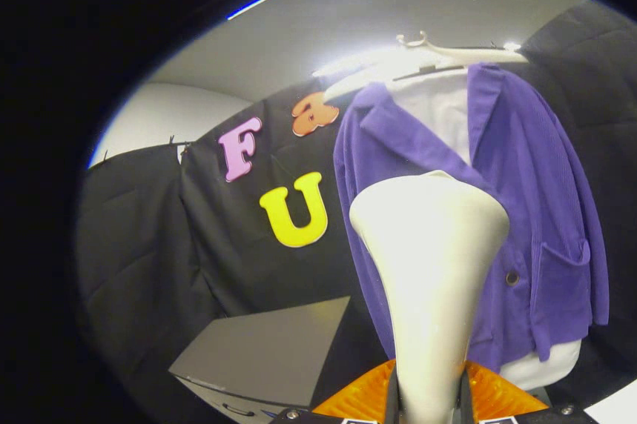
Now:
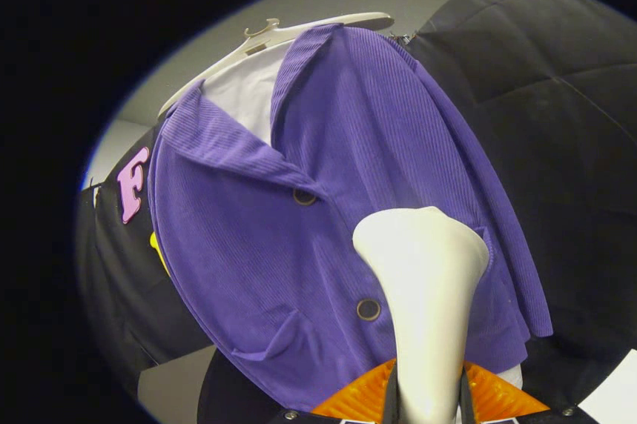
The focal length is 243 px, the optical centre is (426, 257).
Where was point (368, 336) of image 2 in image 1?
[505, 293]
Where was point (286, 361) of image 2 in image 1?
hidden
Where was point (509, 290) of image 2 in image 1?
[588, 283]
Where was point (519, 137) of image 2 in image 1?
[612, 166]
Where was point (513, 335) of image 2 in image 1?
[583, 314]
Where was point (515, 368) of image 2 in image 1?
[577, 341]
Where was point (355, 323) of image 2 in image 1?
[501, 284]
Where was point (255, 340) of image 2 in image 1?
hidden
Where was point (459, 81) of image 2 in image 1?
[566, 105]
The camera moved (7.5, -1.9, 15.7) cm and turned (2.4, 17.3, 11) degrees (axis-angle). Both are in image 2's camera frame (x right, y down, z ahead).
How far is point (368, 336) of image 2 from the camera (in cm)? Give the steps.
Same point in image 1: (505, 293)
Lens distortion: too large to triangulate
Depth: about 21.0 cm
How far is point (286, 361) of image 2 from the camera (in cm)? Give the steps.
Same point in image 1: hidden, so can't triangulate
Depth: about 20.6 cm
